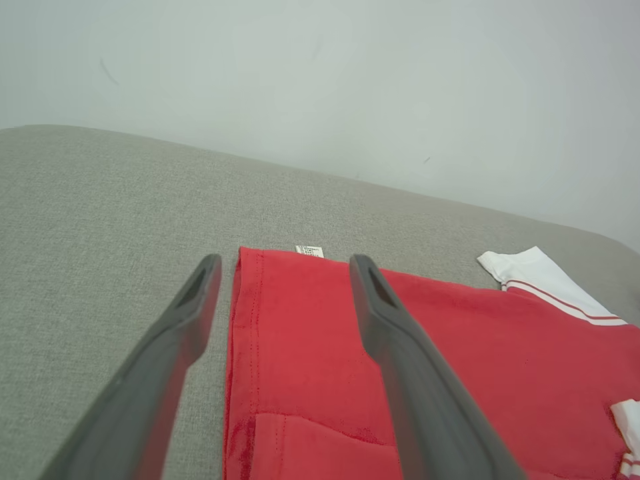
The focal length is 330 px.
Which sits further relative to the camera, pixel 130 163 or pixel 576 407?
pixel 130 163

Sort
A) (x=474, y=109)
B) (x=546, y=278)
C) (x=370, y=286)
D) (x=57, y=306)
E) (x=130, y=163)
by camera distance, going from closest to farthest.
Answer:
(x=370, y=286), (x=57, y=306), (x=130, y=163), (x=546, y=278), (x=474, y=109)

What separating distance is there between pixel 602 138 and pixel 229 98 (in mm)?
698

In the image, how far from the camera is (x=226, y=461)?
16.1 cm

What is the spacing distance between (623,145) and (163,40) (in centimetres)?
85.7

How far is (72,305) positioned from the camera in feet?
0.621

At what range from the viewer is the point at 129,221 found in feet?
0.836

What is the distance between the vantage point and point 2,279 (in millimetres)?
185

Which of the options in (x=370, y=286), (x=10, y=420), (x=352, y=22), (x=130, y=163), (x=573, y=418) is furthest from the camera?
(x=352, y=22)

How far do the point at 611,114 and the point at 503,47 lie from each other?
0.909 ft

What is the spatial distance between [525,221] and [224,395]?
51.7cm

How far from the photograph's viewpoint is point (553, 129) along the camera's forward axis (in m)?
0.627

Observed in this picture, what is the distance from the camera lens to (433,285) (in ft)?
0.982

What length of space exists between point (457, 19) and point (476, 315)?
0.432m

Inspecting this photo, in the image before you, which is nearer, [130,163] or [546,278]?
[130,163]

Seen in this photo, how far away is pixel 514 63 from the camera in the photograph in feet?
1.762

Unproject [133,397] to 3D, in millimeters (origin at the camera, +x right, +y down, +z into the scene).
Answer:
(-35, 30, 58)

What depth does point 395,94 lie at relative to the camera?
1.772ft

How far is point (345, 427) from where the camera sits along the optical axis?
7.74 inches

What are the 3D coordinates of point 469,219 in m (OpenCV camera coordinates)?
(0.197, -0.029, 0.462)

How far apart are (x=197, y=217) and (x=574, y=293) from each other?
41.2cm

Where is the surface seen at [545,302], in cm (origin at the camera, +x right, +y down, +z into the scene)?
(21.4, 6.0, 33.6)
